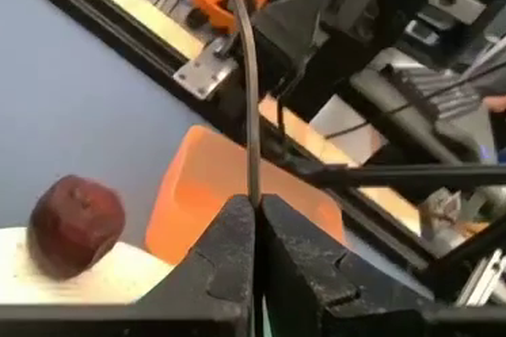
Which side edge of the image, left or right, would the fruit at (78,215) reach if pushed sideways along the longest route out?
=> right
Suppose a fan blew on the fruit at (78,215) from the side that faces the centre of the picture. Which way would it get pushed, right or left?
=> left
